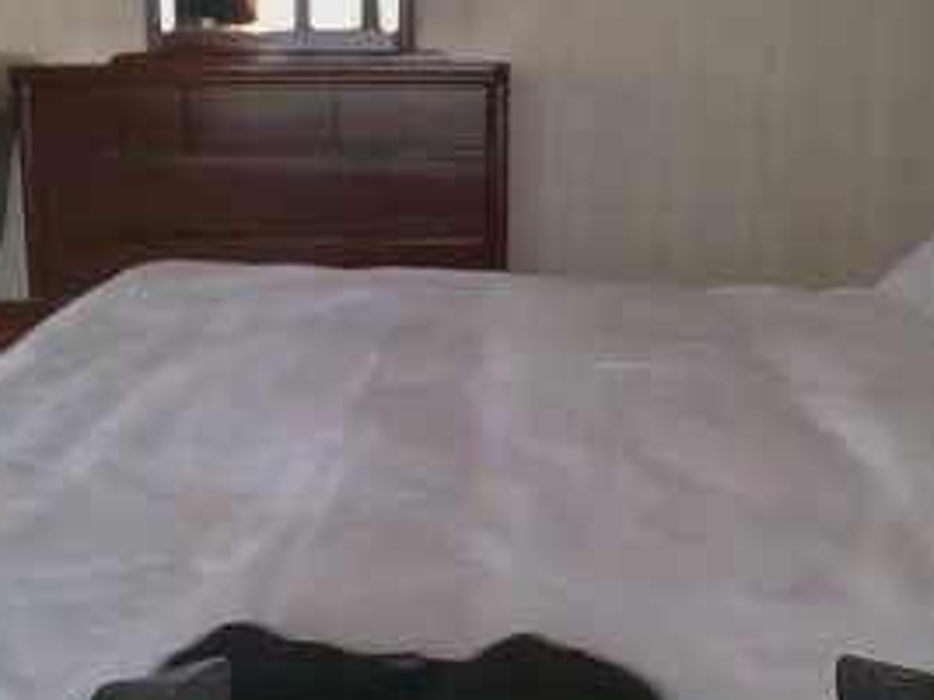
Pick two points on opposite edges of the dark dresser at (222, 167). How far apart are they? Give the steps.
True size ≈ 112.1 cm
Opposite edges: (27, 181), (505, 147)
Apparent size = √((505 − 27)² + (181 − 147)²) = 479 px
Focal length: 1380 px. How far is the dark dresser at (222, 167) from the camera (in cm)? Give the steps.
Depth = focal length × true size / apparent size = 1380 × 112.1 / 479 = 323.0 cm
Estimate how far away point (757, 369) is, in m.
1.28
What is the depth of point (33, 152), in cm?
321.2
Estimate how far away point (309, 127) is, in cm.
320.6
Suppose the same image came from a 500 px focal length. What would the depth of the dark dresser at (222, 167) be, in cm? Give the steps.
Depth = focal length × true size / apparent size = 500 × 112.1 / 479 = 117.0 cm
